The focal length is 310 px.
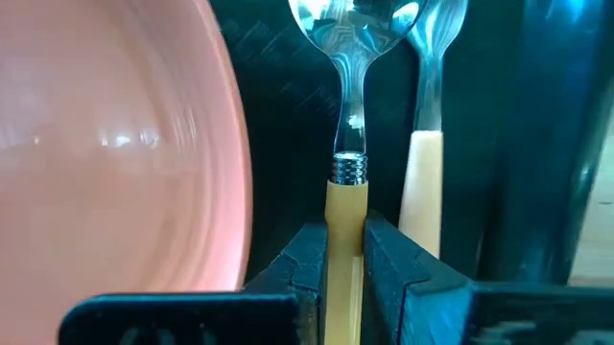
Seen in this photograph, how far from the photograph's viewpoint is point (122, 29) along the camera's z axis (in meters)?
0.110

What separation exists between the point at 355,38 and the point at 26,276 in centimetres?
17.3

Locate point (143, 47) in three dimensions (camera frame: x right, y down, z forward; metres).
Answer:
(-0.060, -0.045, 0.110)

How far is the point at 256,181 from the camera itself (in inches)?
4.99

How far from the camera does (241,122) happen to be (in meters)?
0.086

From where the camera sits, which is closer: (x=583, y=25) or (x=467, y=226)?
(x=583, y=25)

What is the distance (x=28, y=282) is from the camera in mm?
139

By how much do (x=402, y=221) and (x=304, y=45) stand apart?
75 millimetres

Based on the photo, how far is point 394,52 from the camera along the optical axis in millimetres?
113

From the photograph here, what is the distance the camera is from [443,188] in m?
0.123

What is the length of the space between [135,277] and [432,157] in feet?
0.432

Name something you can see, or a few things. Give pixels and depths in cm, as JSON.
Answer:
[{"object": "spoon", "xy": [347, 126], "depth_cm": 10.3}, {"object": "fork", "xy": [424, 135], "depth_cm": 11.1}]

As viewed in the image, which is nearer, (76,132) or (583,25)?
(583,25)

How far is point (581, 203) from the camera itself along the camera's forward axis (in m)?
0.102

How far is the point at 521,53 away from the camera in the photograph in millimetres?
110

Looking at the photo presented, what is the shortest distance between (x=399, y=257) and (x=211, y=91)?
0.070 m

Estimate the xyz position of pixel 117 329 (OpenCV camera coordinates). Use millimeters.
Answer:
(-22, 18, 35)
